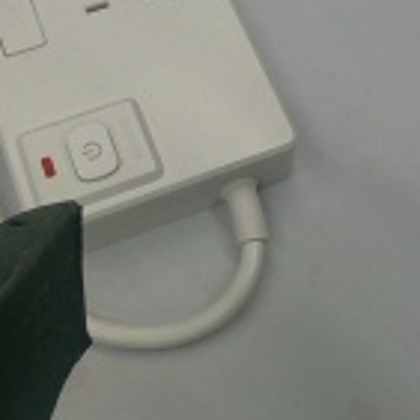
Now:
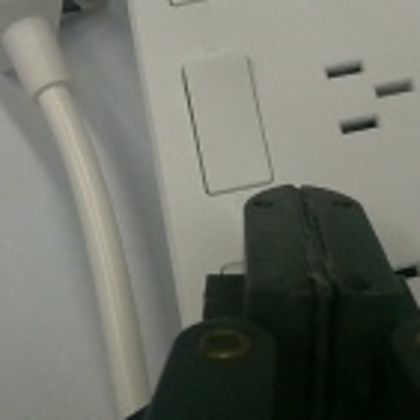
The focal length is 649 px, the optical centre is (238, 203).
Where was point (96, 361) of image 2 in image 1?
out of view
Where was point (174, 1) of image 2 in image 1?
out of view
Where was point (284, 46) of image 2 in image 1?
out of view
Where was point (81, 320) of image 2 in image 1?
out of view
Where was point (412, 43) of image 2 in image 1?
out of view
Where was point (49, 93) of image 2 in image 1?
out of view
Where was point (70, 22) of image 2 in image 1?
out of view
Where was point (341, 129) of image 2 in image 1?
out of view
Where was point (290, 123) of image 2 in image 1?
out of view
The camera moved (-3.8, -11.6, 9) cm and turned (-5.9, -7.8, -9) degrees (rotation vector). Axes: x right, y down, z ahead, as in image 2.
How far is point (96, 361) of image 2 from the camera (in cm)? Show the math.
Match in image 1: out of view, so can't triangulate
Estimated depth ≈ 14.5 cm
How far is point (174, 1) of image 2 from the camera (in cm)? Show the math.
Match in image 1: out of view, so can't triangulate
Estimated depth ≈ 14.0 cm
